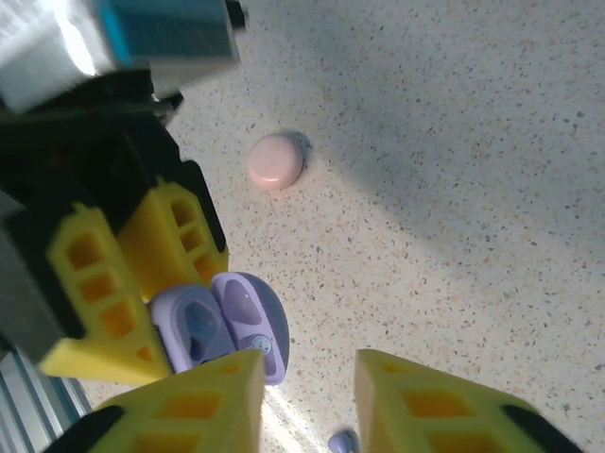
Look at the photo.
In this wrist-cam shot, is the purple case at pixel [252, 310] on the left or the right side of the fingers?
left
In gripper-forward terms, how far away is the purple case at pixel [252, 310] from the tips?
3.9 cm
